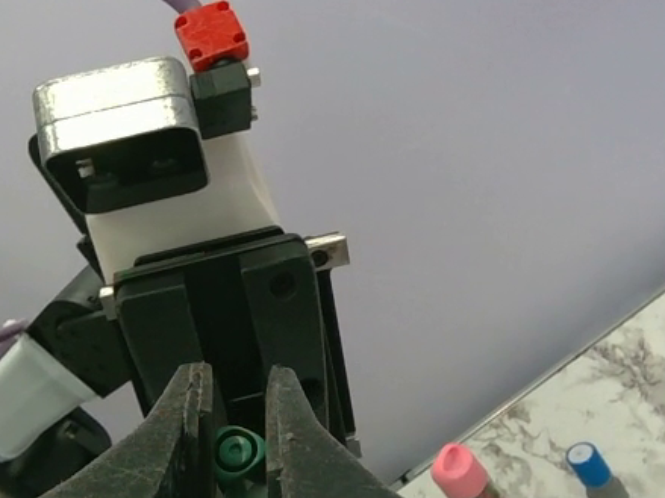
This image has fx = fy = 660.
Pixel (103, 232) has a depth from the camera of 0.195 metres.
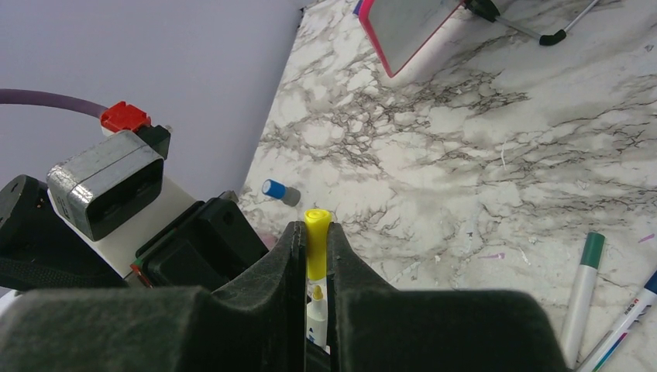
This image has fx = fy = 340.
Pixel (213, 70) has a depth from the camera of 0.743 metres.
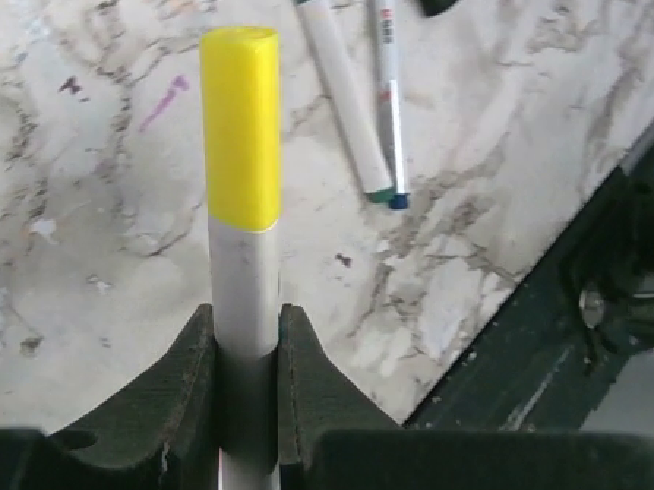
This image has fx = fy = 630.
Pixel (16, 195) has a depth from the camera of 0.189 metres.
